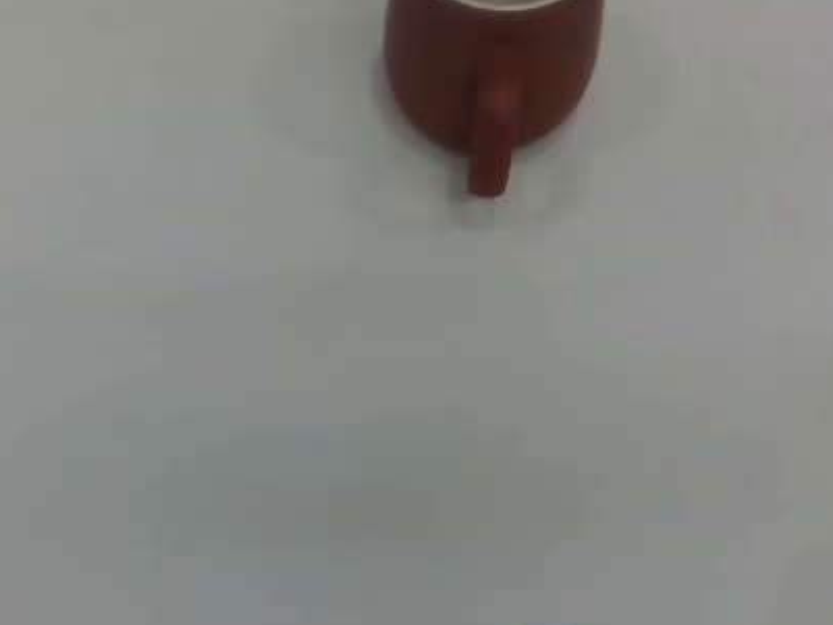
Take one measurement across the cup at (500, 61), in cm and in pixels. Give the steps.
True size ≈ 8.8 cm
Edges: (385, 61), (595, 61)
Size in the image = 595 - 385 = 210 px
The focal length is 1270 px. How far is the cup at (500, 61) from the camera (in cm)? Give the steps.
Depth = focal length * true size / size in the image = 1270 * 8.8 / 210 = 53.2 cm
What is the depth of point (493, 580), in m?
0.483
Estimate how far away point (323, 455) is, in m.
0.508
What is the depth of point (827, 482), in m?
0.497
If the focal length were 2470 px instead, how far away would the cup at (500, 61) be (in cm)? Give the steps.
Depth = focal length * true size / size in the image = 2470 * 8.8 / 210 = 103.5 cm
